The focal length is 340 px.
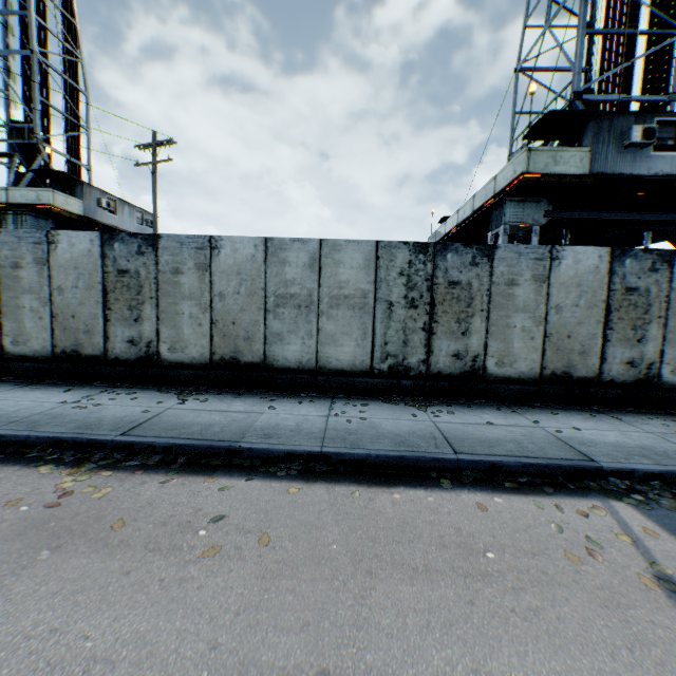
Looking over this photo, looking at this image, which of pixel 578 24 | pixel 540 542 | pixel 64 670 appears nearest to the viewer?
pixel 64 670

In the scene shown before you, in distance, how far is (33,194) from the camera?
16109mm

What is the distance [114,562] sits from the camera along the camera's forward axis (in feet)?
9.15

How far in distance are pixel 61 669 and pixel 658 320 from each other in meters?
10.2

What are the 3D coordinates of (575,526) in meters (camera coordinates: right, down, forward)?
(2.46, 1.95, 3.50)

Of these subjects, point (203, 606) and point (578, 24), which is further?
point (578, 24)

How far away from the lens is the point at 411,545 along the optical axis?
123 inches

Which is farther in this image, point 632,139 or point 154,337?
point 632,139

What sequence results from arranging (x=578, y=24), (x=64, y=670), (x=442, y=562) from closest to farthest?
(x=64, y=670) → (x=442, y=562) → (x=578, y=24)

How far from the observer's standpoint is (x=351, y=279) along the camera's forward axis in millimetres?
7379

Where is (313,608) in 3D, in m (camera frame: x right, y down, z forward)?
(-0.18, 1.95, 2.43)

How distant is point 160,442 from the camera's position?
4734mm

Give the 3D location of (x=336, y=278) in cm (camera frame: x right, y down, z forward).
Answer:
(-3, -130, 739)

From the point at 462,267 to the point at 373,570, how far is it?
6.11 metres

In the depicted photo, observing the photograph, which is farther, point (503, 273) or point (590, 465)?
point (503, 273)

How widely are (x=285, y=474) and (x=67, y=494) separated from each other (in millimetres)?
2390

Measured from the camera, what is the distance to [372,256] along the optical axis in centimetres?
732

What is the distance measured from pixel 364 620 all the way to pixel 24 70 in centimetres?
3529

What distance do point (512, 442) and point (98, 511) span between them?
5437 millimetres

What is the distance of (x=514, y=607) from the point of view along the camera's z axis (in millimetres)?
2502

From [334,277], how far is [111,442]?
4.94m

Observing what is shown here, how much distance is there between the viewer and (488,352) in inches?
291

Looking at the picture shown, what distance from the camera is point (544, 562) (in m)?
2.97
